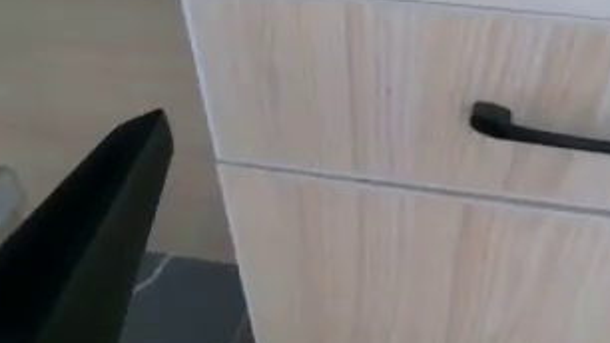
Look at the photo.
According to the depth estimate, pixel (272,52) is 386 millimeters from the camera.
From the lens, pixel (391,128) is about 404 millimeters away.
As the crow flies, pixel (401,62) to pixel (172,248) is 1176 millimeters.
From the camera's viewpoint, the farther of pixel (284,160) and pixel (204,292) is pixel (204,292).
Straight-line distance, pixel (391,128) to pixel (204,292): 1073 millimeters.
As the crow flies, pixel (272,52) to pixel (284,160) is 87 millimeters.
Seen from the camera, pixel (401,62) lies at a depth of 368 millimeters.
